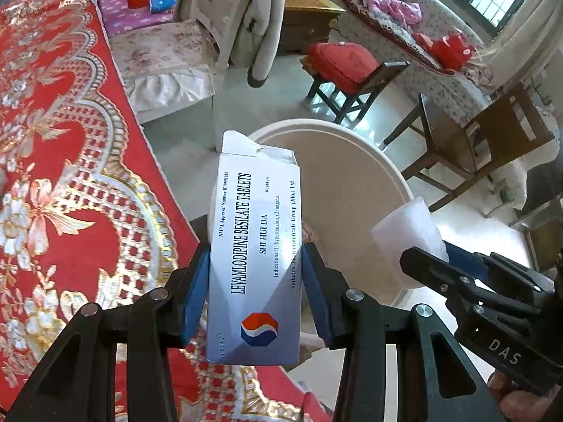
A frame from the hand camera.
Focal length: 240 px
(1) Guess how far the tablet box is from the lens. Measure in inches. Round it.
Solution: about 4in
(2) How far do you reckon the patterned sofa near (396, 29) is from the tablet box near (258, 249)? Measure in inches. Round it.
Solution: about 89in
